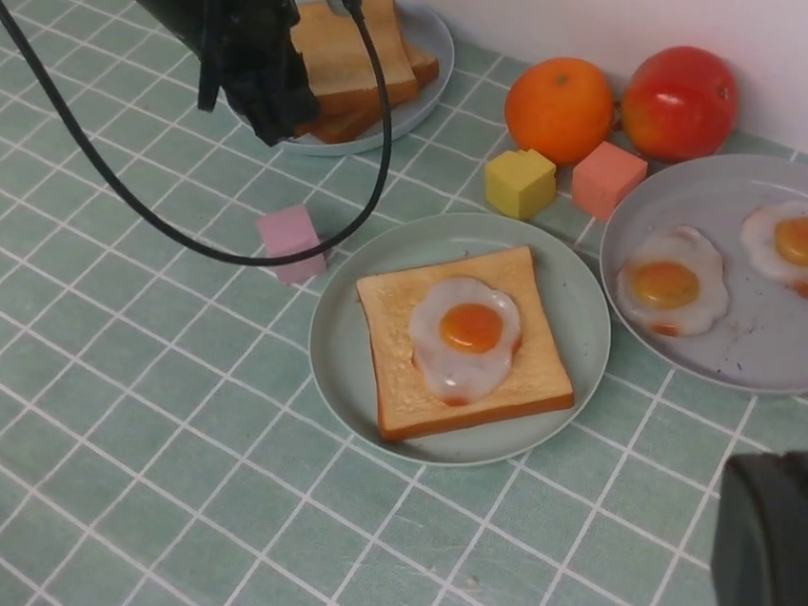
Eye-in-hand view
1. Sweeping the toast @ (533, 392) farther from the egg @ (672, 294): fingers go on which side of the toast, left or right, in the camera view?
right
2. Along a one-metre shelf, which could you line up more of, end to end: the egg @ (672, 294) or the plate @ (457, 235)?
the egg
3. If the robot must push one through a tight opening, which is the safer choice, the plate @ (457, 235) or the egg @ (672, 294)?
the egg
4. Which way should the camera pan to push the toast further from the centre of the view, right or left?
left
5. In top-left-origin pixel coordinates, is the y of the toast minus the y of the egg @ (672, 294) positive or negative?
positive
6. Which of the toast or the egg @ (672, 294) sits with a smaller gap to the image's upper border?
the egg
